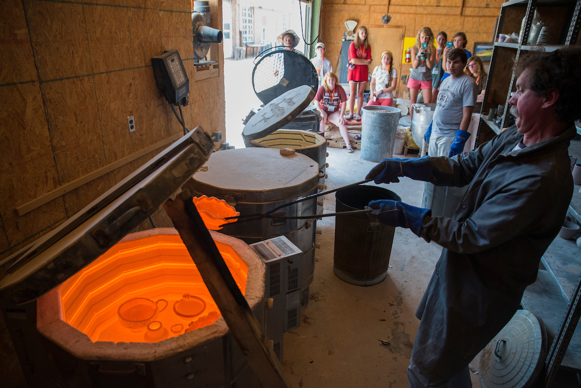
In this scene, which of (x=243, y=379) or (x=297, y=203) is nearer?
(x=243, y=379)

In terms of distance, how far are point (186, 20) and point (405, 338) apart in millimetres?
3187

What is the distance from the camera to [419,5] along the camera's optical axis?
990 cm

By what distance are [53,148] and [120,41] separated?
0.87 metres

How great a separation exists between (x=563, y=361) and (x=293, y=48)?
4026 millimetres

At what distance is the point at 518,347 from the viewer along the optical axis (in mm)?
2252

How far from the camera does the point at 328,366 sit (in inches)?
98.8

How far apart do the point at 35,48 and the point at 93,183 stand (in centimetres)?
78

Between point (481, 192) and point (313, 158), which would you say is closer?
point (481, 192)

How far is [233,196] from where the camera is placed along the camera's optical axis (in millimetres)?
2246

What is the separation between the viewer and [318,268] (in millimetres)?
3623

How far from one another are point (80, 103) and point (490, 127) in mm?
4339

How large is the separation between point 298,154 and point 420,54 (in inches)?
237

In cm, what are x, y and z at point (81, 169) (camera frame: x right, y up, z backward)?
(-120, 14, -202)

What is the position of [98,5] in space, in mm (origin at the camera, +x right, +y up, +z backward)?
(-1115, 1094, -2041)

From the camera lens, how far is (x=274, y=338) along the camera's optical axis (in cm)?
198

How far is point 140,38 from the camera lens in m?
2.42

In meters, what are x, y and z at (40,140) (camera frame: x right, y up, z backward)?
(-1.23, 0.26, -1.73)

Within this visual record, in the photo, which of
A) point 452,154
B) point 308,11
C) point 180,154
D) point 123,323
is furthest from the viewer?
point 308,11

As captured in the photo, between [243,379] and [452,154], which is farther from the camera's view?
[452,154]

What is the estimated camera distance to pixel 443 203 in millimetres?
4078

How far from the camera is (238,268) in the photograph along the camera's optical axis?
180 cm

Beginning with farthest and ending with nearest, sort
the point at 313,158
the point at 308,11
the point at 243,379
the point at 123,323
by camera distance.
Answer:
the point at 308,11 → the point at 313,158 → the point at 123,323 → the point at 243,379
